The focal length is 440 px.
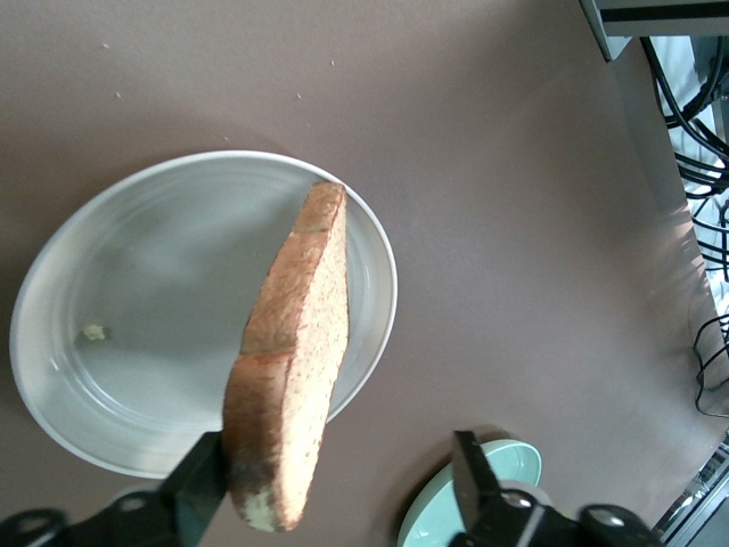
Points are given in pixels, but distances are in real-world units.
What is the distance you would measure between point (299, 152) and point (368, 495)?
32.8 centimetres

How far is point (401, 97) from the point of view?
25.8cm

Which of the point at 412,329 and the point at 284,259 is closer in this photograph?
the point at 284,259

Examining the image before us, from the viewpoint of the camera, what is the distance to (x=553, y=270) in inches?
16.13

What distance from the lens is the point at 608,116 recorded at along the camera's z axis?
1.169 ft

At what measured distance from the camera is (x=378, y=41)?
238 mm

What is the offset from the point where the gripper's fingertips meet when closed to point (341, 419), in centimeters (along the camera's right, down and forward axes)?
(-1.1, 5.1, 18.8)

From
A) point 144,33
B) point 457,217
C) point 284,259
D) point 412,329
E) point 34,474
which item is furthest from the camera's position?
point 412,329

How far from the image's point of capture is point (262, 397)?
0.13 m

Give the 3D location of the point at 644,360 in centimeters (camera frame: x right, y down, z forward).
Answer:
(38.5, 11.5, 61.1)

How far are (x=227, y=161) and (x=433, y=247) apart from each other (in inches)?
6.39

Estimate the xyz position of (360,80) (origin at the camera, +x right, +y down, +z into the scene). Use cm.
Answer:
(-0.4, -10.9, 24.2)

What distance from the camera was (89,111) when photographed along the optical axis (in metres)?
0.19

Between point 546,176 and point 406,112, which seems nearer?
point 406,112

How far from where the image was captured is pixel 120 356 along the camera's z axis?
234 mm

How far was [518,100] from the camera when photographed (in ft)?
0.99

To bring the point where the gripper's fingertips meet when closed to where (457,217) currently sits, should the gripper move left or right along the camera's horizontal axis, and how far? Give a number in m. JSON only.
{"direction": "right", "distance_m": 0.075}

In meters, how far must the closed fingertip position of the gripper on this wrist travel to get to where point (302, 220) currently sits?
0.09

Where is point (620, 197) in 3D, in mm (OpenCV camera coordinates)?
(238, -76, 413)

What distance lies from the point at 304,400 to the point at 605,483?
0.81m

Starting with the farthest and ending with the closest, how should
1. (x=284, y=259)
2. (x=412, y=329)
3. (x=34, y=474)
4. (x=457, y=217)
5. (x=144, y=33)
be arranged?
(x=412, y=329)
(x=457, y=217)
(x=34, y=474)
(x=144, y=33)
(x=284, y=259)

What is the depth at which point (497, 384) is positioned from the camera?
0.45 meters

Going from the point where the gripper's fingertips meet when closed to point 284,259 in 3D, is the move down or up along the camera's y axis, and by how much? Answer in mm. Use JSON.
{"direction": "up", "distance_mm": 69}

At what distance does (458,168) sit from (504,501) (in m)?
0.24

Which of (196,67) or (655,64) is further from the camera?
(655,64)

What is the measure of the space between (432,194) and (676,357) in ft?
1.94

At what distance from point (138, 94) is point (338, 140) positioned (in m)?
0.10
